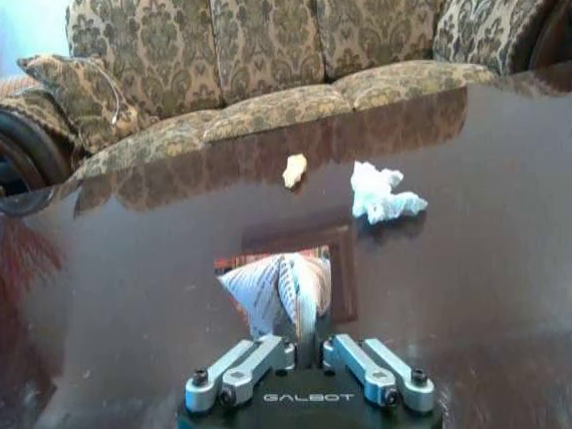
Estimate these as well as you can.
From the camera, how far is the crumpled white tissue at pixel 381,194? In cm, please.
approx. 36.2 centimetres
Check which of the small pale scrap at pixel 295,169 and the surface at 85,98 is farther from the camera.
the surface at 85,98
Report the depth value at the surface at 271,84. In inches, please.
approx. 64.3 inches
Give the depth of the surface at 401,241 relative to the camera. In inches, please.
approx. 12.5 inches
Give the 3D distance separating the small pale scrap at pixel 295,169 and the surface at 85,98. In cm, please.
approx. 119.3 centimetres
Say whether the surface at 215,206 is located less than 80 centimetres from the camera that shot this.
yes
